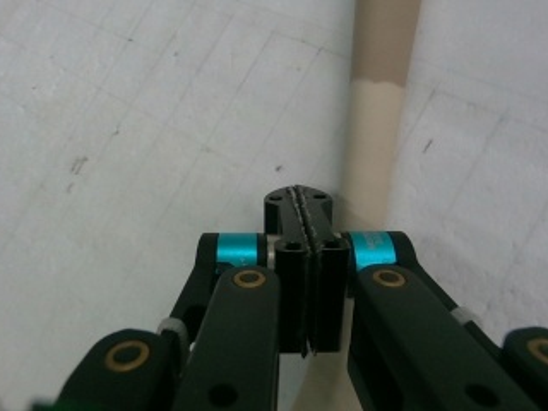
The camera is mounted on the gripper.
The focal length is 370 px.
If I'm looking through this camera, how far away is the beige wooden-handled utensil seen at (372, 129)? 11.3 centimetres
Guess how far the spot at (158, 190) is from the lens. 13.1 centimetres
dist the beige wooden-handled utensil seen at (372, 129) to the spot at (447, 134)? 2.1 centimetres
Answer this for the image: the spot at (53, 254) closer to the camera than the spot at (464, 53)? no
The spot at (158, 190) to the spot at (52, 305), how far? 5.9 centimetres
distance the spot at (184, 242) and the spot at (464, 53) 10.4 centimetres
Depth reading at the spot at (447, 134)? 10.7 centimetres
